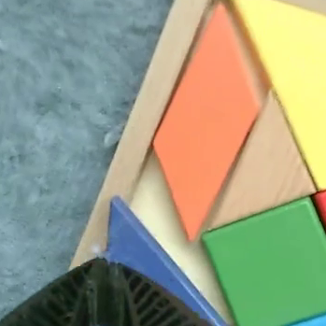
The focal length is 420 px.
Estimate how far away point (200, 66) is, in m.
0.132
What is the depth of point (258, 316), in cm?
12.8
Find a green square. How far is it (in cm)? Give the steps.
Location: (277, 265)
Edge pixels: (255, 215), (299, 321)
Size in pixels = √((299 - 255)² + (321 - 215)²) = 115 px
True size ≈ 3.4 cm
Distance = focal length · true size / size in pixels = 420 · 3.4 / 115 = 12.4 cm
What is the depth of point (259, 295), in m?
0.128
